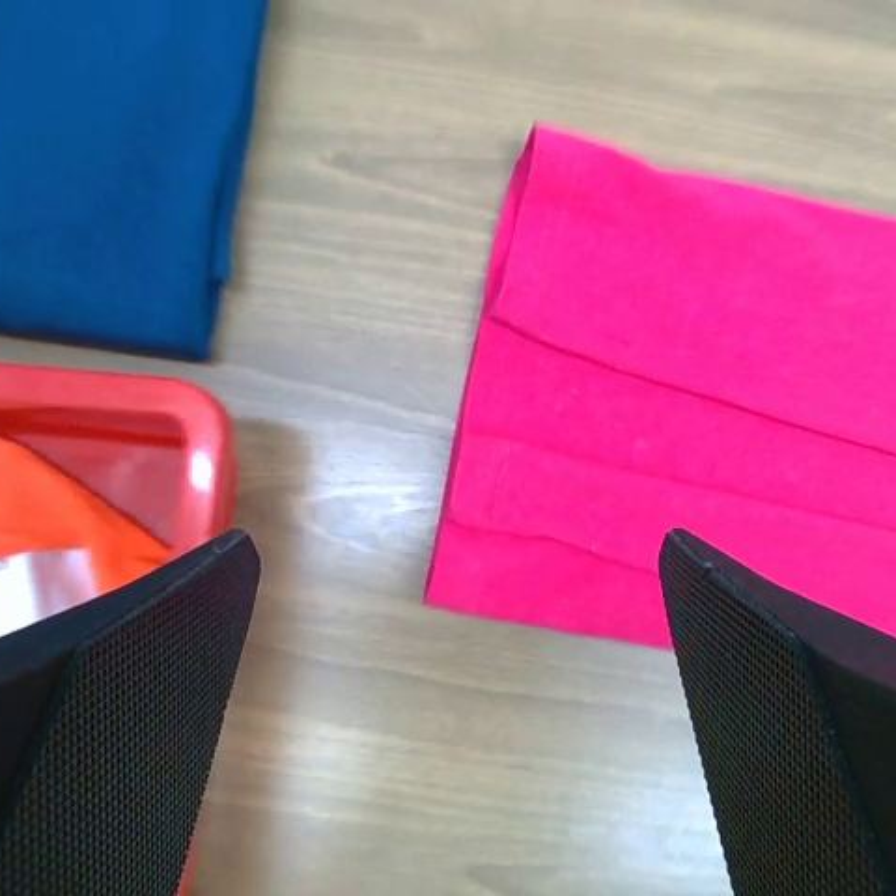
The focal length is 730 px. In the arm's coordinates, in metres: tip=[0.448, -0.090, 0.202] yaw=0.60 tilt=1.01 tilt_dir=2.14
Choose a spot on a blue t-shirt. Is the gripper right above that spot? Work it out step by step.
Blue t-shirt: at (66, 139)
Going straight down, the gripper lands at: (450, 553)
Gap right in the picture: about -0.170 m
Gap up in the picture: about 0.178 m
Picture right, in the arm's axes = (cos(yaw), sin(yaw)) = (cos(0.60), sin(0.60)) = (0.825, 0.565)
Picture up, in the arm's axes = (-sin(yaw), cos(yaw)) = (-0.565, 0.825)
Move = gap right * picture right + gap up * picture up = -0.170 * (0.825, 0.565) + 0.178 * (-0.565, 0.825) = (-0.241, 0.051) m
New position = tip + move = (0.448, -0.090) + (-0.241, 0.051) = (0.207, -0.039) m
Length of the move = sqrt((-0.241)^2 + 0.051^2) = 0.246 m
Lined up (within 0.02 m)? 0.246 >= 0.02, so no
